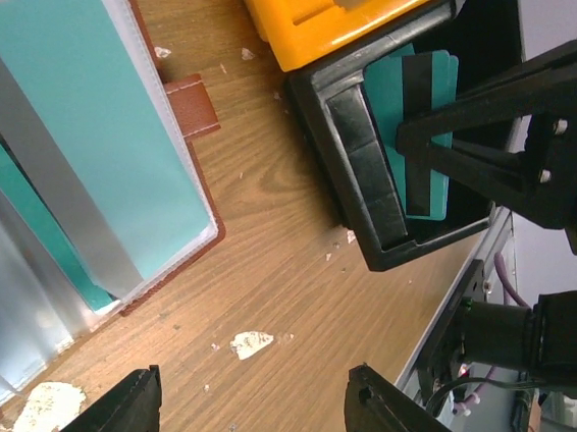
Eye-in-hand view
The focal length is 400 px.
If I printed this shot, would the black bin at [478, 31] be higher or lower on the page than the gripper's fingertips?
higher
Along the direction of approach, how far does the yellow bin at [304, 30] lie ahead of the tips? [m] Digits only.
0.108
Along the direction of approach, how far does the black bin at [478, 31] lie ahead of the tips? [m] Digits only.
0.223
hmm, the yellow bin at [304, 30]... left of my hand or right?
right
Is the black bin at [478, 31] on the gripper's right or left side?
right
